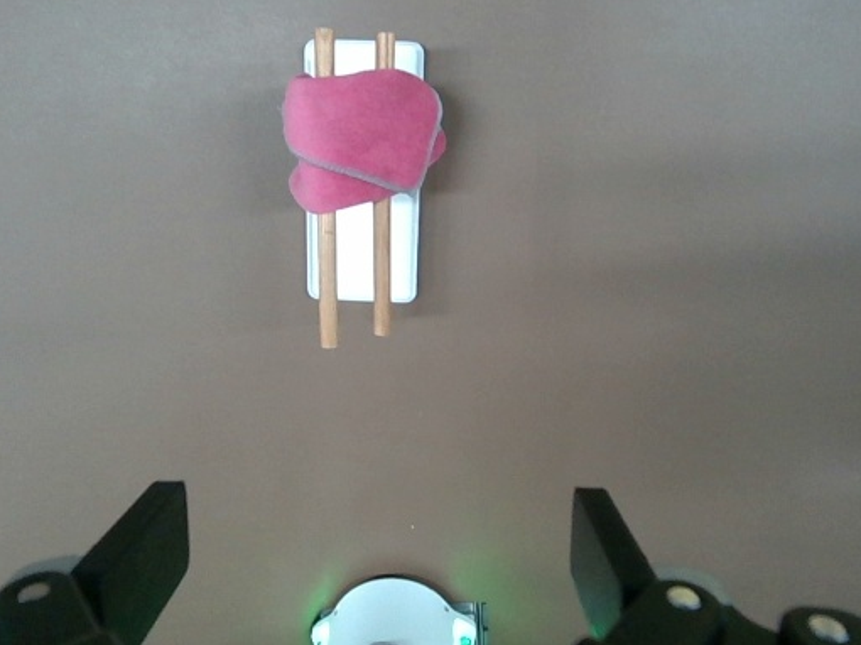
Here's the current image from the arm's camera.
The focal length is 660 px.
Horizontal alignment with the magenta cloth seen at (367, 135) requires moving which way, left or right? Left, judging by the image.
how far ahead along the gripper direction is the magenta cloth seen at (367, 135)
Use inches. 12.9 in.
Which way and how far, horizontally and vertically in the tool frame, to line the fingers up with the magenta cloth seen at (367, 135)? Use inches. Go 1.2 in to the left and 5.4 in up.
